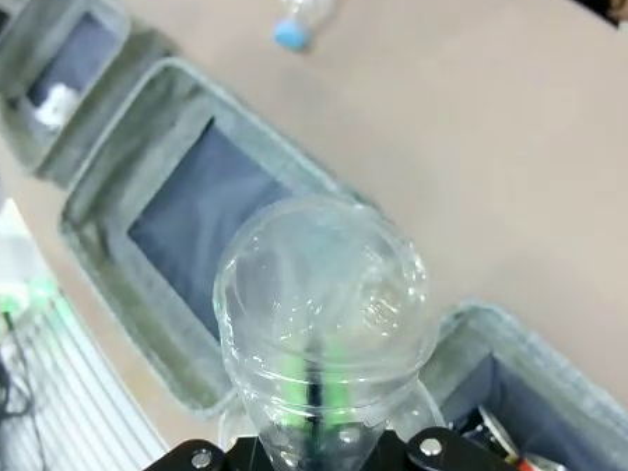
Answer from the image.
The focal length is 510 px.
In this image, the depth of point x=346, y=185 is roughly 47 cm.
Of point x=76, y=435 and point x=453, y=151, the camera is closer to point x=453, y=151.
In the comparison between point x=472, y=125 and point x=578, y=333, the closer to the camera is point x=578, y=333.
